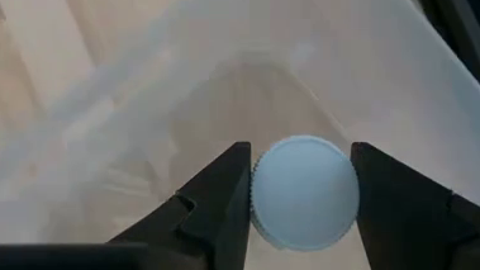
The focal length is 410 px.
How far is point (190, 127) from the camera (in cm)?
16.0
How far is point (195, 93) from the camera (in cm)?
16.1
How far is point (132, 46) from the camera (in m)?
0.160
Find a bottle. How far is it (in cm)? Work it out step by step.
Position in the image: (304, 192)
Edges: (305, 136), (305, 250)
Span in pixels = 250 - 136 = 114 px
Real span ≈ 2.6 cm
Depth = focal length × real span / span in pixels = 410 × 2.6 / 114 = 9.4 cm
